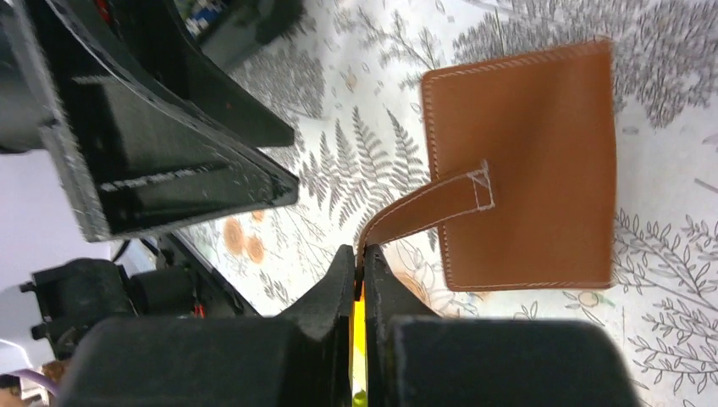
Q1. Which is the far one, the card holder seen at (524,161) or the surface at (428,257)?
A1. The surface at (428,257).

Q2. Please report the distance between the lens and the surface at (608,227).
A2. 16.1 centimeters.

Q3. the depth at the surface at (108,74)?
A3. 13.0 centimeters.

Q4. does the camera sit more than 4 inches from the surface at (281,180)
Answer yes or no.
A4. Yes.

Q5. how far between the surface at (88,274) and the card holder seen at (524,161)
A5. 39.8 centimeters.

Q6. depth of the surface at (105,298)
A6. 34.6 centimeters.

